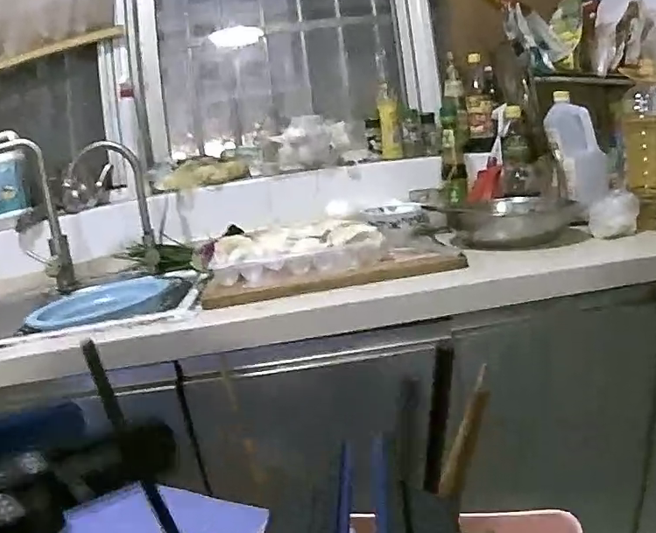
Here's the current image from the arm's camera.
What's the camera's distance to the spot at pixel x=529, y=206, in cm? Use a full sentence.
In this image, the depth of the spot at pixel x=529, y=206 is roughly 93.7 cm.
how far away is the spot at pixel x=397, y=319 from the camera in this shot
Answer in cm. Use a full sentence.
The camera sees the spot at pixel x=397, y=319 at a depth of 70.2 cm.
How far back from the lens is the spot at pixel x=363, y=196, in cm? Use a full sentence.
From the viewpoint of this photo, the spot at pixel x=363, y=196 is 119.2 cm away.
